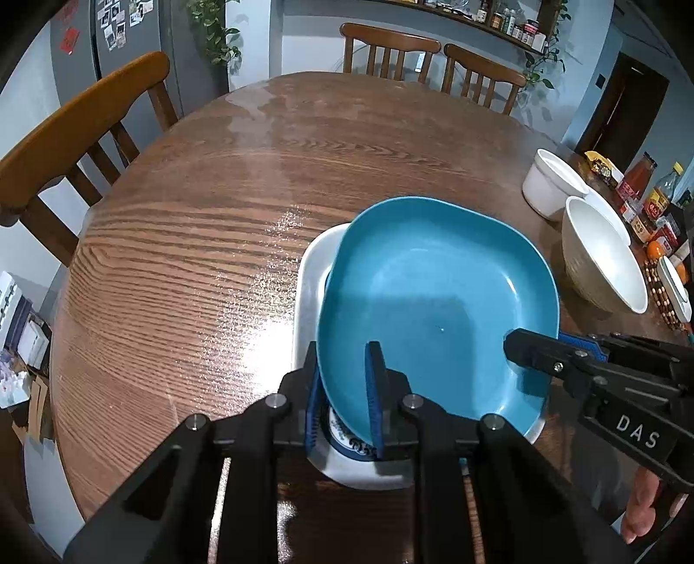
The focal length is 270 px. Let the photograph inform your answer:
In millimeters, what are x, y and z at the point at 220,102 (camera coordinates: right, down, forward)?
(-228, -321, 351)

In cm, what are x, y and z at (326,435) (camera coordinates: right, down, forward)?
(-1.1, 7.3, 11.3)

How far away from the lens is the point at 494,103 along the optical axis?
1.021 metres

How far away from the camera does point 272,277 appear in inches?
6.74

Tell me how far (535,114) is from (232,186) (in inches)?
68.49

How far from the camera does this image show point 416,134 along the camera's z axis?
0.319 m

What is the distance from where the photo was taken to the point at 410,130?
1.061 feet

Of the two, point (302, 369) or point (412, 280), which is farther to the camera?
point (412, 280)

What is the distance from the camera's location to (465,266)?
0.150 metres

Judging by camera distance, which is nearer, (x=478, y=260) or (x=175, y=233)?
(x=478, y=260)

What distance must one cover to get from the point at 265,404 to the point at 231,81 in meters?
1.526

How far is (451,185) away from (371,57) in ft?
3.579

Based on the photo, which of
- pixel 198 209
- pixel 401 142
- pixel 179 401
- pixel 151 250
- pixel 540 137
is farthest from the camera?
pixel 540 137

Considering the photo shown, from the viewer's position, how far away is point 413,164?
0.884 feet

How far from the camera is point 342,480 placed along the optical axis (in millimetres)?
90

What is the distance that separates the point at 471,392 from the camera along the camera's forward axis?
4.88 inches

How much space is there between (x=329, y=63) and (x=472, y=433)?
5.056 ft
